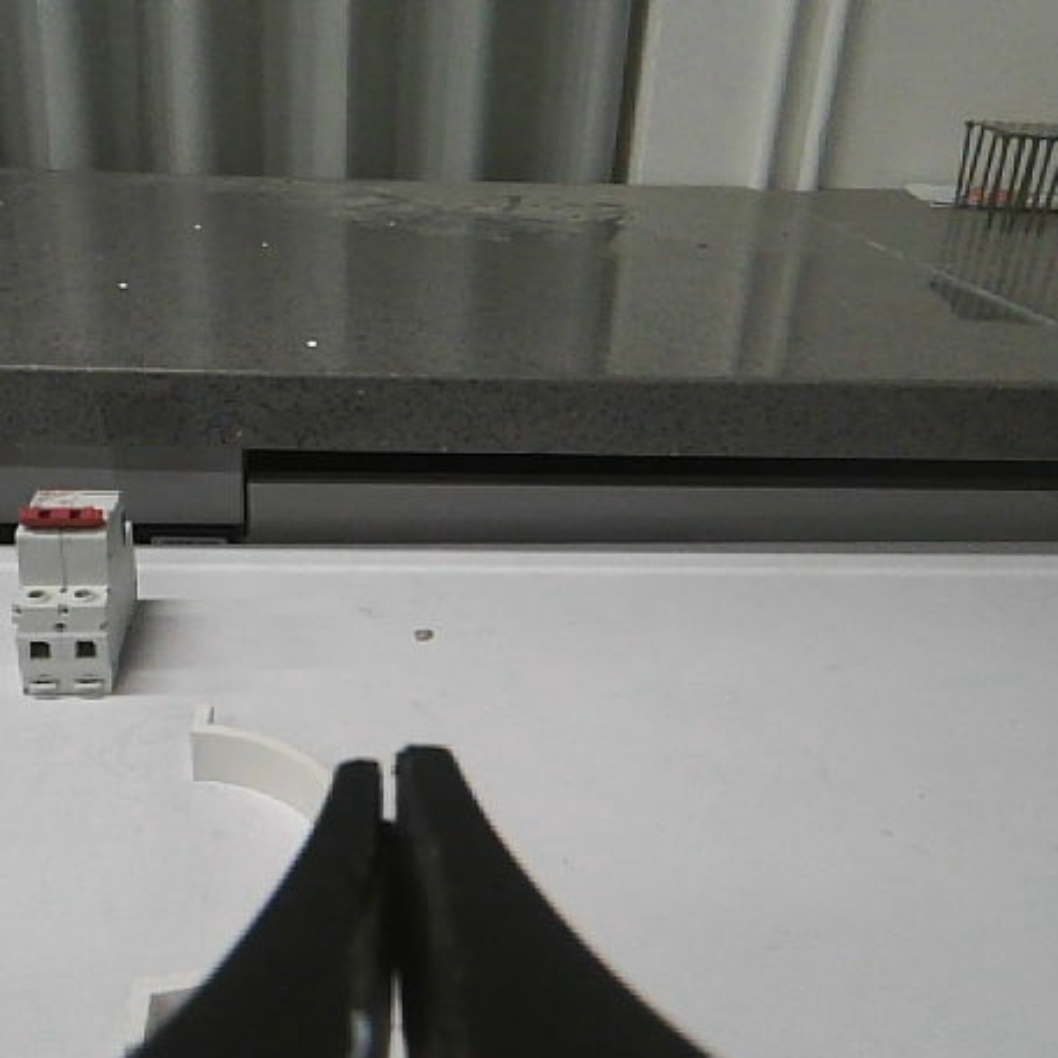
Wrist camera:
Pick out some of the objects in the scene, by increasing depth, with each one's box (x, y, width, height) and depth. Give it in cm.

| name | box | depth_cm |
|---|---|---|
| white curved plastic part | [191, 705, 139, 116] | 40.5 |
| white box with red top | [12, 491, 125, 207] | 44.5 |

